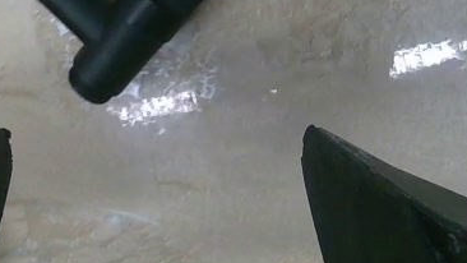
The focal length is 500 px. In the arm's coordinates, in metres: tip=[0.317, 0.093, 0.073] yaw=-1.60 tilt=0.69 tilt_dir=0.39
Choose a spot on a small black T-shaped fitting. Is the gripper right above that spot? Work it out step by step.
Small black T-shaped fitting: at (121, 32)
Spot straight below the gripper: (202, 88)
Error right in the image: about -0.024 m
Error up in the image: about 0.025 m
Image right, in the arm's axes = (cos(yaw), sin(yaw)) = (cos(-1.60), sin(-1.60)) = (-0.029, -1.000)
Image up, in the arm's axes = (-sin(yaw), cos(yaw)) = (1.000, -0.029)
Move = error right * image right + error up * image up = -0.024 * (-0.029, -1.000) + 0.025 * (1.000, -0.029) = (0.026, 0.023) m
Target = tip + move = (0.317, 0.093) + (0.026, 0.023) = (0.343, 0.116) m
Length of the move = sqrt(0.026^2 + 0.023^2) = 0.035 m
Lined up (within 0.02 m)? 0.035 >= 0.02, so no
